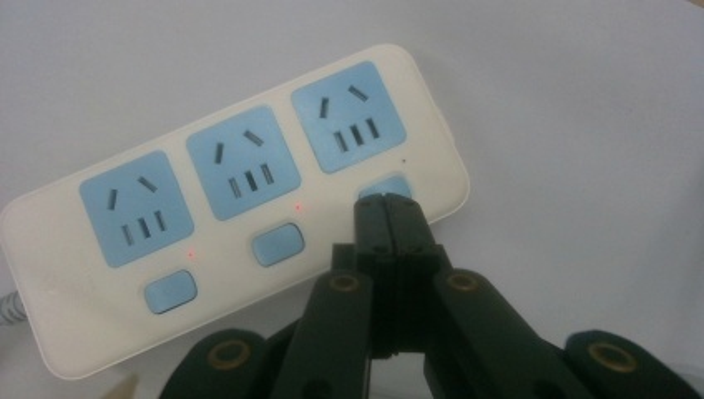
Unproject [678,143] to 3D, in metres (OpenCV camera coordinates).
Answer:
(0.150, -0.025, 0.165)

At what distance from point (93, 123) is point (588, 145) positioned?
0.736 feet

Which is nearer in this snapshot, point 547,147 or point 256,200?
point 256,200

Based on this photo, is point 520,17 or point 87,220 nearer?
point 87,220

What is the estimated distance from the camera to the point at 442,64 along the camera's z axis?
0.545 feet

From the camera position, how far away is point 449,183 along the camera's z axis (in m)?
0.131

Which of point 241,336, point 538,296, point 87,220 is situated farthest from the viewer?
point 538,296

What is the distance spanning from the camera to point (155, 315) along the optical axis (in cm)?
12.7

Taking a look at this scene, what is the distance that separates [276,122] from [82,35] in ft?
0.365

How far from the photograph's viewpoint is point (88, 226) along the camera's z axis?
5.06 inches

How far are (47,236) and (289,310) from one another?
0.306 ft

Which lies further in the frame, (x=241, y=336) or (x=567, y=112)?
(x=567, y=112)

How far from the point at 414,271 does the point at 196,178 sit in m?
0.089

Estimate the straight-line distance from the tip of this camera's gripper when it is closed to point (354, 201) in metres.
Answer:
0.020

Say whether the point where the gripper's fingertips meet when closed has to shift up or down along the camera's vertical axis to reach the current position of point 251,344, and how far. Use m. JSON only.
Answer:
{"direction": "down", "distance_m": 0.017}

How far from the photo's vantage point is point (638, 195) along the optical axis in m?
0.163

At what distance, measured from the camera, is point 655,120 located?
0.543ft

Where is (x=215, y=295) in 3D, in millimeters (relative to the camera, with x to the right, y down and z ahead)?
(-48, 34, 128)

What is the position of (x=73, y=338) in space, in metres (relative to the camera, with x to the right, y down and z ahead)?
(-0.098, 0.049, 0.126)

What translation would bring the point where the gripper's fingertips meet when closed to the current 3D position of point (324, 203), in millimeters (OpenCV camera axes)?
(-18, -5, 18)

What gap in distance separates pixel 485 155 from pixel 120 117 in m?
0.165

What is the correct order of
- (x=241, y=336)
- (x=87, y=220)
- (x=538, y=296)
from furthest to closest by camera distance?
(x=538, y=296)
(x=87, y=220)
(x=241, y=336)

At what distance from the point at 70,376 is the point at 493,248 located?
0.170 metres

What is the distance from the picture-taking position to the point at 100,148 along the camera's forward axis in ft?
0.525

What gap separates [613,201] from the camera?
6.38 inches

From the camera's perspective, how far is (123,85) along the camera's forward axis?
0.162 m

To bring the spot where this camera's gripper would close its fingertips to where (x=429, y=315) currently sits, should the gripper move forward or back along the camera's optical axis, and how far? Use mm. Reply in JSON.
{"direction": "back", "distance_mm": 36}
